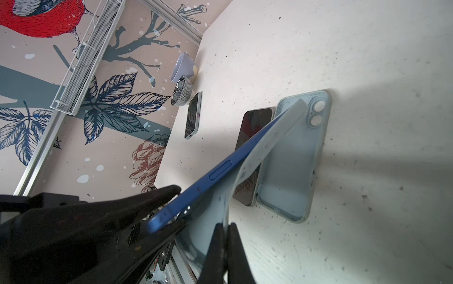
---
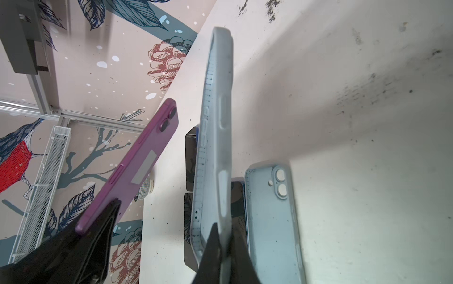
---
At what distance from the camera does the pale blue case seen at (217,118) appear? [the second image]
I'd estimate 86 millimetres.
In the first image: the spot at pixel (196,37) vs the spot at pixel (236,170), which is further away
The spot at pixel (196,37) is more distant.
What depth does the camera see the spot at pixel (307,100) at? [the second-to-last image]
Approximately 214 millimetres.
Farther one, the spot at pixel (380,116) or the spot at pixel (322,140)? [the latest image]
That would be the spot at pixel (322,140).
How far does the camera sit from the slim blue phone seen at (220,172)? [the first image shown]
The depth is 98 millimetres.
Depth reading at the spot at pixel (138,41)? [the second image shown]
Depth: 529 millimetres.
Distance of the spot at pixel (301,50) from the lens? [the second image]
Roughly 214 millimetres.
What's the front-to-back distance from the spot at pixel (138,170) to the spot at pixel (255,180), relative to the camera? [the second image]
Looks like 68 millimetres.
